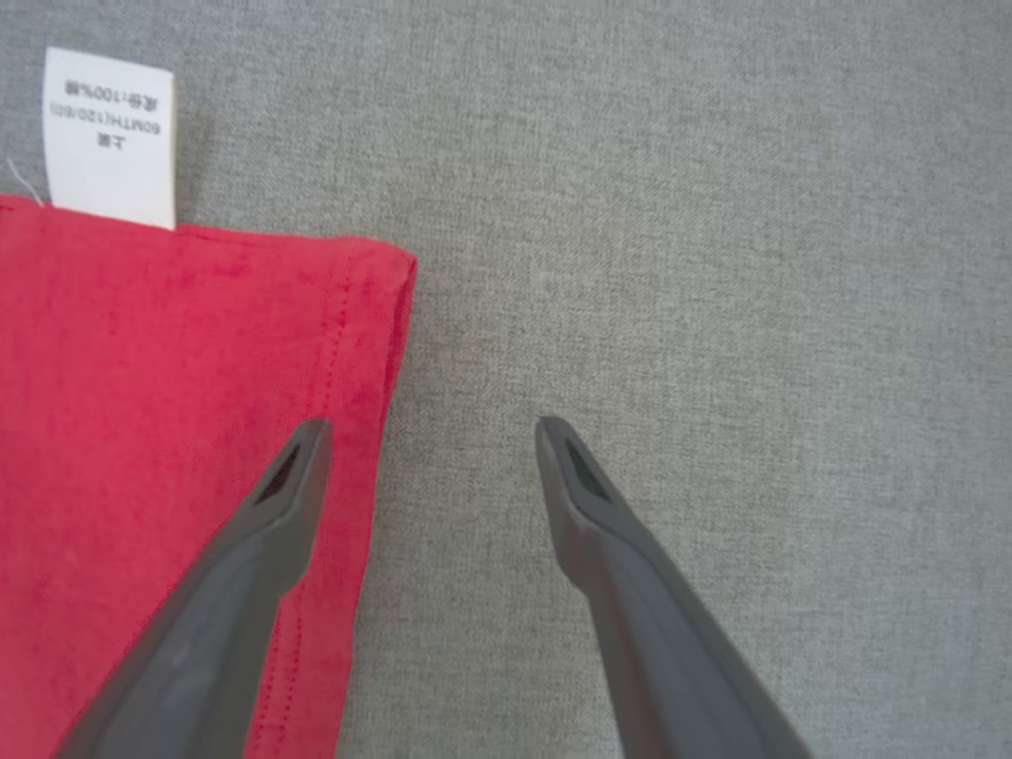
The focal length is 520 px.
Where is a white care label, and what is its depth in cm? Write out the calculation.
Position in the image: (106, 96)
Endpoints: (108, 58), (108, 216)
Size in the image = 216 - 58 = 158 px
Real size ≈ 3.2 cm
Distance from the camera = focal length * real size / size in the image = 520 * 3.2 / 158 = 10.5 cm
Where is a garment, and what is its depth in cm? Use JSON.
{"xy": [55, 367], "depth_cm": 11.5}
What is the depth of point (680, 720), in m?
0.05
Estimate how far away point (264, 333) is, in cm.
12.0
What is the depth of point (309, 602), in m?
0.11
